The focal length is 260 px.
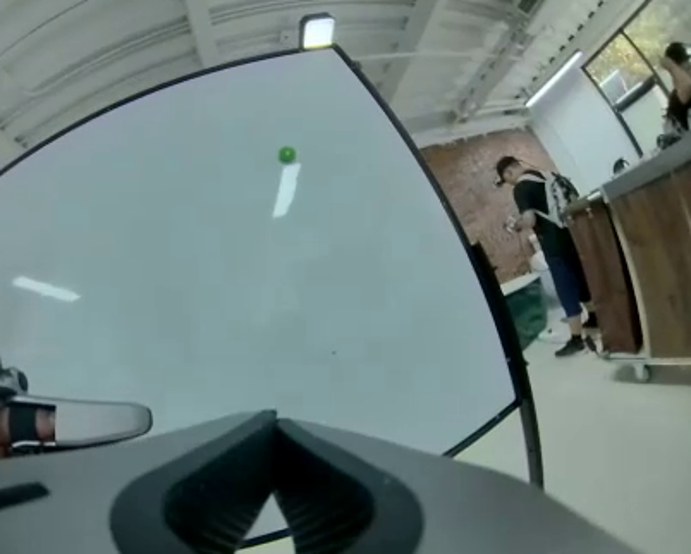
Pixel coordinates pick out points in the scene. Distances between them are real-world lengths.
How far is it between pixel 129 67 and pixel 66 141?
4.616ft

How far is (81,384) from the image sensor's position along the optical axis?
0.854 ft

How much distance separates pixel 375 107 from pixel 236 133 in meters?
0.303

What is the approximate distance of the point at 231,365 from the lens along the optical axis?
1.132 ft

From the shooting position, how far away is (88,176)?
31.9cm

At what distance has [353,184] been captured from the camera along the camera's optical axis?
1.516ft

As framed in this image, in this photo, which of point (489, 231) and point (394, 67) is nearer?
point (394, 67)

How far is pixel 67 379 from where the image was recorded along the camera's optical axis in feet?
0.828

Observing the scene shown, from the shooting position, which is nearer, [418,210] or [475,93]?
[418,210]

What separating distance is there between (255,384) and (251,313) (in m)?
0.107

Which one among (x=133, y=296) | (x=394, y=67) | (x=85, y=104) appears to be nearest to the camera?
(x=133, y=296)

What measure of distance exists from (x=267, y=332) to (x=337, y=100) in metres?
0.488

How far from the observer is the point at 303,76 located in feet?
1.615

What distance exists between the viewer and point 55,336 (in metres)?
0.257

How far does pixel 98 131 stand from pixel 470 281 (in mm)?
807

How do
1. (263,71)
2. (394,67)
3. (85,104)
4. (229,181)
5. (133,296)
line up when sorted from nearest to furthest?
(133,296)
(229,181)
(263,71)
(85,104)
(394,67)

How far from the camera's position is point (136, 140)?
0.360 metres

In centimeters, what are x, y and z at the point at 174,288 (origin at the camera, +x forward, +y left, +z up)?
(33.9, 25.8, -1.7)

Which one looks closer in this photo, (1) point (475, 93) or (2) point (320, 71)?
(2) point (320, 71)

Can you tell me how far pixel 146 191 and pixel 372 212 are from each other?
401mm

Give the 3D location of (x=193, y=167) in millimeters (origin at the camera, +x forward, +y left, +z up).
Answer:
(384, 258, 198)

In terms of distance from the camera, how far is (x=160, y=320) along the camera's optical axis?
0.323 meters

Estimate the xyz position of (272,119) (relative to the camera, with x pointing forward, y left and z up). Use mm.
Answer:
(447, 128, 309)
